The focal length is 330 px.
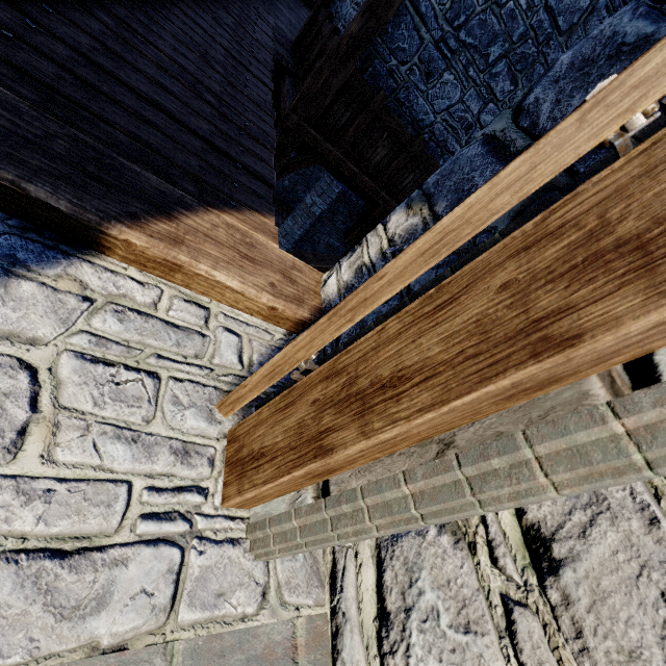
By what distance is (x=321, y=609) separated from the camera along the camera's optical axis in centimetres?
155

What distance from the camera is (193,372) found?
1729 mm

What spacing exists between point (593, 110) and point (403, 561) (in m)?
1.57

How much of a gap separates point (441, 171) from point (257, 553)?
2.24m

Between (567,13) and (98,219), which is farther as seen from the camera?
(567,13)

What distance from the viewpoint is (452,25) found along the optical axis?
15.3 ft

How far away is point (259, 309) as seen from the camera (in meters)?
2.18

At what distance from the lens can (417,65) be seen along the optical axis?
4.97 metres

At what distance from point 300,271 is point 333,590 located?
1952mm

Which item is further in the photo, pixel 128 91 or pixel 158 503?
pixel 128 91

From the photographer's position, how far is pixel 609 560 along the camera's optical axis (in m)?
0.92

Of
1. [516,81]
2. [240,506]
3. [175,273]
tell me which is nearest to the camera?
[240,506]

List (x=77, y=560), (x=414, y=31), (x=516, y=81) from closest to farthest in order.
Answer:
(x=77, y=560), (x=414, y=31), (x=516, y=81)

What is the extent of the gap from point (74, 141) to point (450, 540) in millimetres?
2542

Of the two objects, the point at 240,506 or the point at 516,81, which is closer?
the point at 240,506

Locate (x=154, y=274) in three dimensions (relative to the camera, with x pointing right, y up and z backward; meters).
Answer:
(-1.00, 0.33, -1.86)

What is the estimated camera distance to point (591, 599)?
917mm

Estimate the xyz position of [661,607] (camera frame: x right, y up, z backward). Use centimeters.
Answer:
(81, -68, -82)

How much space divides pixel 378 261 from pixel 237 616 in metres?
1.91

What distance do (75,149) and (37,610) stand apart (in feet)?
6.37

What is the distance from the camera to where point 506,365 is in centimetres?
75

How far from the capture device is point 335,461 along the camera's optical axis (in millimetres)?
1087

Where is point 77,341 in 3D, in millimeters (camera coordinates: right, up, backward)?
(-1101, -38, -1436)
